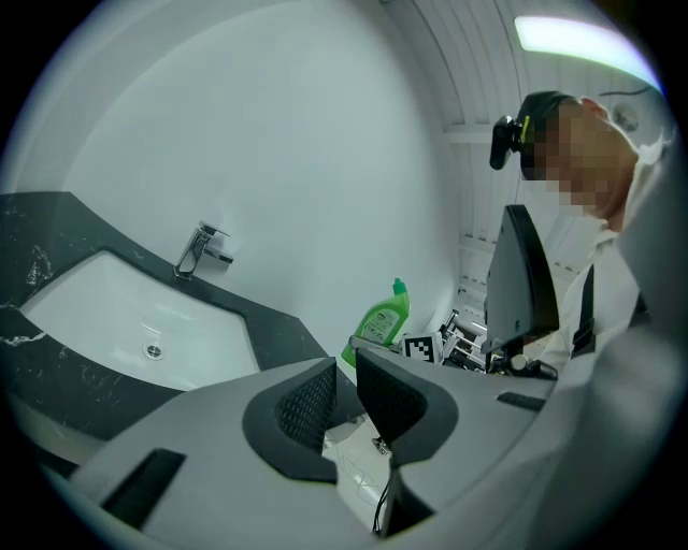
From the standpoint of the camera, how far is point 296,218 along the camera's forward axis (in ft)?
1.934

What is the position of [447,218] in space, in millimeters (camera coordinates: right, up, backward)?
(1154, 616, -1619)

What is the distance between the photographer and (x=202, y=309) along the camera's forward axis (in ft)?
1.131

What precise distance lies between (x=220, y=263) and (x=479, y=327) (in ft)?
20.606

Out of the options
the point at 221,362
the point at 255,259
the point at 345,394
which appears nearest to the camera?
the point at 221,362

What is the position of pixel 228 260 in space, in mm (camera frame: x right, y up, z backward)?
(-378, 39, -454)

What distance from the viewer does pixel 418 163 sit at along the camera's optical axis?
3.153 ft

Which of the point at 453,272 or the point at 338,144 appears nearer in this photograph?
the point at 338,144

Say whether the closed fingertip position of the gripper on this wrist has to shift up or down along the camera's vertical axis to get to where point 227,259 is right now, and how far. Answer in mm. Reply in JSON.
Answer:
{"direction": "up", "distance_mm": 96}

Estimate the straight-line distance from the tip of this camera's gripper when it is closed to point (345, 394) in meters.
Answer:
0.378

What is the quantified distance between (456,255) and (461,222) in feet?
1.883

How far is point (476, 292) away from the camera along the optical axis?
3637mm

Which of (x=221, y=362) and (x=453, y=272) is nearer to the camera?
(x=221, y=362)

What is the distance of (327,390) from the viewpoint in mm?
87

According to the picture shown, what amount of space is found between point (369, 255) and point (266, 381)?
35.40 inches

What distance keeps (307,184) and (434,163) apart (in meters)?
1.178

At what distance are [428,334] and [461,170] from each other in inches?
81.57

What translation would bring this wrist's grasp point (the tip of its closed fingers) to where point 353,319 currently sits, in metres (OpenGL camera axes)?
(0.039, -0.259, -0.942)

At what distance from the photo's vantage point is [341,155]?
60.5 cm

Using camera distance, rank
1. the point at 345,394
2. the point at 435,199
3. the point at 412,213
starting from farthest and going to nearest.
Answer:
the point at 435,199
the point at 412,213
the point at 345,394

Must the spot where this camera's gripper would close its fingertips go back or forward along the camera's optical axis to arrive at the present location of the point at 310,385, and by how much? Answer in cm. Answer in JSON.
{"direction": "back", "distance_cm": 3.6}

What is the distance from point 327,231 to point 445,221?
60.58 inches

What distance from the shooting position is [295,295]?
70.3cm

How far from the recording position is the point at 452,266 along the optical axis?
242.7cm

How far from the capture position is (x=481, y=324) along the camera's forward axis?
164.85 inches

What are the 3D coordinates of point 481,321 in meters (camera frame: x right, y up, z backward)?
(4.358, -1.590, -4.241)

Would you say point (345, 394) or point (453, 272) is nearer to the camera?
point (345, 394)
